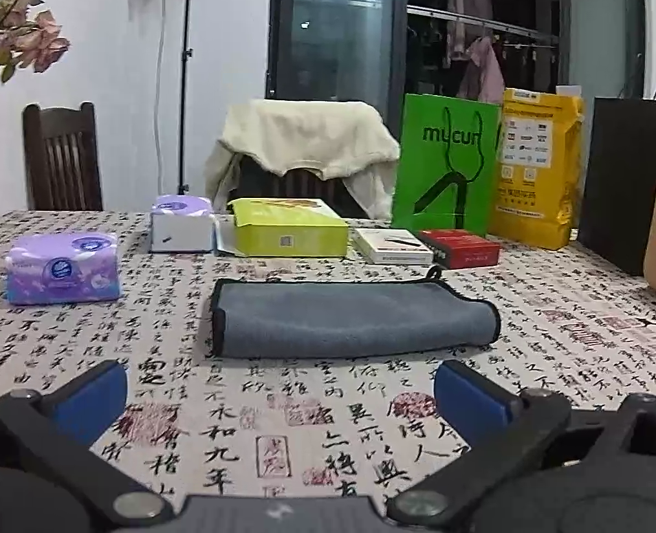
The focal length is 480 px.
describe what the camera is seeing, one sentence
A gripper with blue pads faces a folded grey cloth on a table covered in Chinese calligraphy print, with tissue packs, boxes and bags behind it.

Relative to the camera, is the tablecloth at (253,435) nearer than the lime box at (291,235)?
yes

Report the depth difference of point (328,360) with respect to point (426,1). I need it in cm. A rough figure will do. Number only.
-272

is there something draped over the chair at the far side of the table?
Yes, a cream-coloured cloth.

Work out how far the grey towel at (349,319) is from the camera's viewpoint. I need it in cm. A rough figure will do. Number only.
47

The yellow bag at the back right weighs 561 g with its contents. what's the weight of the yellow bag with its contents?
The yellow bag weighs 561 g with its contents.

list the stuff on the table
grey cloth, two purple tissue packs, lime box, white box, red box, green bag, yellow bag, tall black object

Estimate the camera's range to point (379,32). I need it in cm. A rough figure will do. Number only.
223

